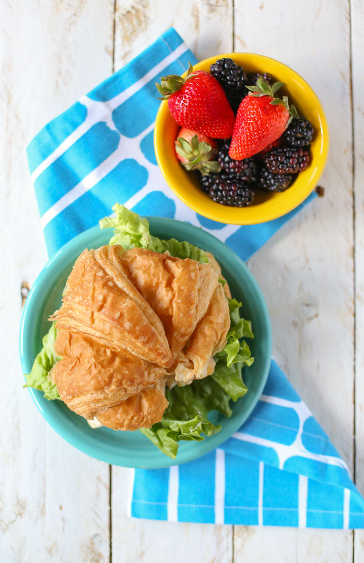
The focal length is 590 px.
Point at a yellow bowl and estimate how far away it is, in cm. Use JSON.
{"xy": [261, 200], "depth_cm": 44.6}
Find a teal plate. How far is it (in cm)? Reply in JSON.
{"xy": [137, 441], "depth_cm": 44.9}
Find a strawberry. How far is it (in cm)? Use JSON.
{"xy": [259, 120], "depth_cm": 39.9}
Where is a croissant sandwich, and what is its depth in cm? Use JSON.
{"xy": [146, 337], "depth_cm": 35.9}
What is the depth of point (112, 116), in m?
0.48
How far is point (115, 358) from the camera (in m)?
0.37
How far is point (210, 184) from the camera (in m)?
0.44
